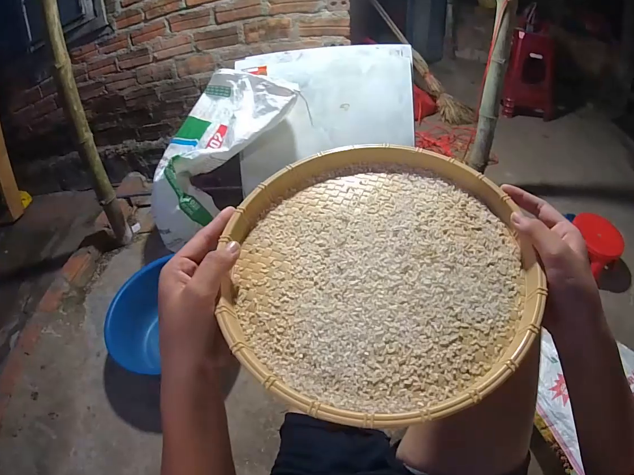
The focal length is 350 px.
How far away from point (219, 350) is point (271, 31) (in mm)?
1180

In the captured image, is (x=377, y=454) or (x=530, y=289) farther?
(x=377, y=454)

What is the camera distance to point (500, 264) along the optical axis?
0.26m

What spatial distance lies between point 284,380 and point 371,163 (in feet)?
0.77

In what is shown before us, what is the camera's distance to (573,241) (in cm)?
23.0

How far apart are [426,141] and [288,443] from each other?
4.588 feet

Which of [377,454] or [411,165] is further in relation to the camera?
[377,454]

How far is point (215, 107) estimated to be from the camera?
1088 millimetres

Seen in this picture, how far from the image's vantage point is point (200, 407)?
0.792 feet

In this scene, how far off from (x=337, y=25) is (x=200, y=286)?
1.12 meters

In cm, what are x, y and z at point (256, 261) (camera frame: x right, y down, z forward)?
(-5.1, 2.0, 29.6)

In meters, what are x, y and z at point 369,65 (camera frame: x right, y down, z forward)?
(0.170, -0.593, 1.080)

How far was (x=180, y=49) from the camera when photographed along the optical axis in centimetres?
115.1

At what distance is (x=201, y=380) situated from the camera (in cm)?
24.3

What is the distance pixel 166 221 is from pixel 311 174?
86.2cm

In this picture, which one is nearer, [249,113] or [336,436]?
[336,436]

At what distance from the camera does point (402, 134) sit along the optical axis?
1.09 metres

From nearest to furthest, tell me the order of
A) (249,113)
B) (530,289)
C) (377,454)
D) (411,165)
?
(530,289), (411,165), (377,454), (249,113)

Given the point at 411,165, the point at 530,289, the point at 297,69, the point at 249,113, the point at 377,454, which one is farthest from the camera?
the point at 297,69

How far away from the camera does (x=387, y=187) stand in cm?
33.4

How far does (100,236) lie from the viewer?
47.03 inches

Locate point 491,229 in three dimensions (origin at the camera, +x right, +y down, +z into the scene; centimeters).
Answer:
(15.6, -0.9, 28.6)

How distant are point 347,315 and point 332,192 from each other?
13.4 cm
